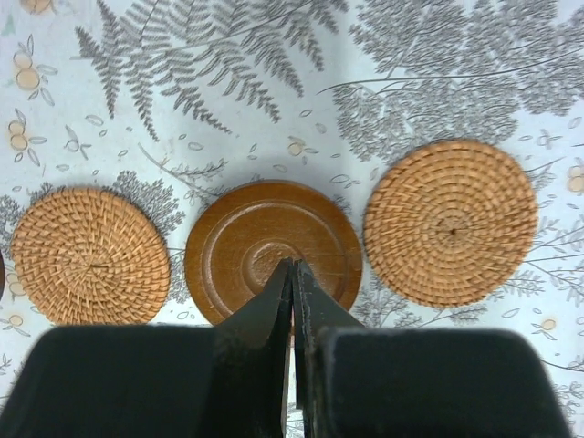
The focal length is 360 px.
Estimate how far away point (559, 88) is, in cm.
20.4
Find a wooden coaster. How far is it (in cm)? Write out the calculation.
Position in the image: (266, 223)
Edges: (185, 258), (356, 239)
Span in the image = sqrt((356 - 185)^2 + (258 - 239)^2) = 172 px
Physical span ≈ 10.4 cm
Distance from the camera = focal length * physical span / span in the image = 360 * 10.4 / 172 = 21.8 cm
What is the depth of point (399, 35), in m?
0.196
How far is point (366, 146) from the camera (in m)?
0.211
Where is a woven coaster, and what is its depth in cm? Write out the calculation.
Position in the image: (451, 219)
Edges: (380, 277), (520, 168)
Span in the image = sqrt((520 - 380)^2 + (277 - 168)^2) = 177 px
Physical span ≈ 10.6 cm
Distance from the camera = focal length * physical span / span in the image = 360 * 10.6 / 177 = 21.6 cm
